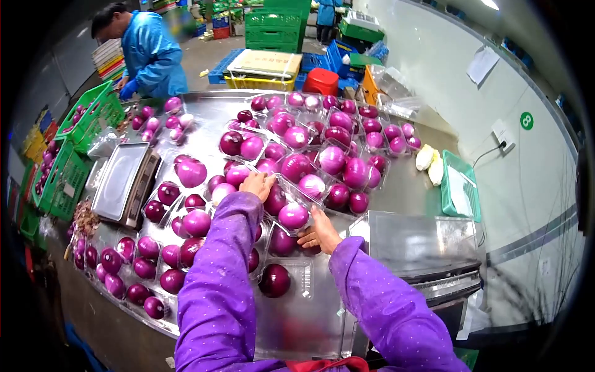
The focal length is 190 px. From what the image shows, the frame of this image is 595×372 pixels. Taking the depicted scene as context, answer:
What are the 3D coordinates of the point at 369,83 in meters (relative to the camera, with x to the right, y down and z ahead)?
(0.652, -0.969, 1.497)

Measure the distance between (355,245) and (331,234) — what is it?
0.064 meters

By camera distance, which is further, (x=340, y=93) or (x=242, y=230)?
(x=340, y=93)

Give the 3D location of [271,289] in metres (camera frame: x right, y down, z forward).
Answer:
(-0.075, 0.270, 0.452)

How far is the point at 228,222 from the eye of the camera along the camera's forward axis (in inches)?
14.64

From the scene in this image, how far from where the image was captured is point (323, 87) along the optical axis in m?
1.527

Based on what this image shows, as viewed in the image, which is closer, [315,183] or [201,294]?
[201,294]

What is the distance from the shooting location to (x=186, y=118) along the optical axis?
68.6cm

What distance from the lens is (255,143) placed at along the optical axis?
0.576m

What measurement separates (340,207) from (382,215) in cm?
18.1

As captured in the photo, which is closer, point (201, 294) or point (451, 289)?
point (201, 294)

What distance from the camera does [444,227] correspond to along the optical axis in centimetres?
46.4

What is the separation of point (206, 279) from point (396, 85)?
1.623m

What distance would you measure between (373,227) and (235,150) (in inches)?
18.86

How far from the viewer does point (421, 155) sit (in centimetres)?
74.8

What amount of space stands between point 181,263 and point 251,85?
1.327 meters

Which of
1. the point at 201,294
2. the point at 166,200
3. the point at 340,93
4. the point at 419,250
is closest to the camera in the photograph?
the point at 201,294

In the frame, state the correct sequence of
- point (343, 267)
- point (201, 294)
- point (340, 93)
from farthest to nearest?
1. point (340, 93)
2. point (343, 267)
3. point (201, 294)

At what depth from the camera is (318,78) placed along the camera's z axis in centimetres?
152.4

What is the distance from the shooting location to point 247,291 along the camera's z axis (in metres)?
0.315

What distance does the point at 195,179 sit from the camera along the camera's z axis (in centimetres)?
51.1

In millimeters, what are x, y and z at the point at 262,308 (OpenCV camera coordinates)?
(-107, 354, 471)

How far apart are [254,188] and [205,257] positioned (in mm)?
208
